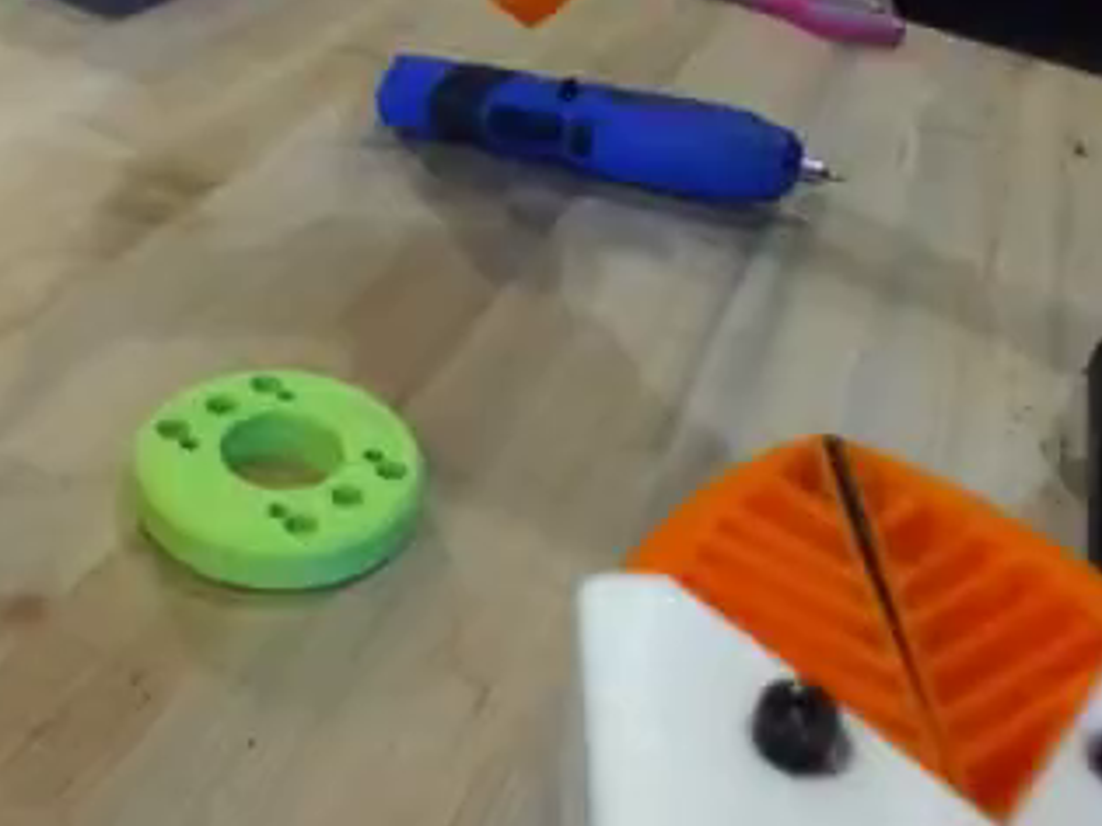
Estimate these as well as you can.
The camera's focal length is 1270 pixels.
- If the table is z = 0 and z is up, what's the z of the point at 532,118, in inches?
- Its height is 1.1 inches.
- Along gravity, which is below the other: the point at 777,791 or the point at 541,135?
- The point at 541,135 is lower.
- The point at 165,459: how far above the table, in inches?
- It's 0.7 inches up.
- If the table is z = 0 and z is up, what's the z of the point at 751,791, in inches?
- Its height is 8.4 inches.
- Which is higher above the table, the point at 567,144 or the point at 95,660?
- It's the point at 567,144.
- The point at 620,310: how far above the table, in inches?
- Its height is 0.0 inches.
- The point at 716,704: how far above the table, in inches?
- Its height is 8.4 inches.
